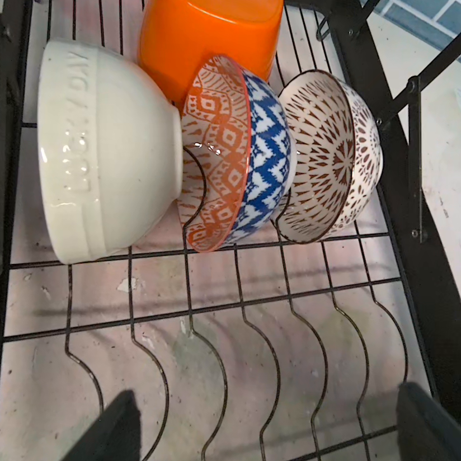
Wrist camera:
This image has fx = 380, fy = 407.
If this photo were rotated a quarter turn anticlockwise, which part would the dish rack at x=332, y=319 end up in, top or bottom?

top

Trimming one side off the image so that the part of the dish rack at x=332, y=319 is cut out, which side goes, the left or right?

right

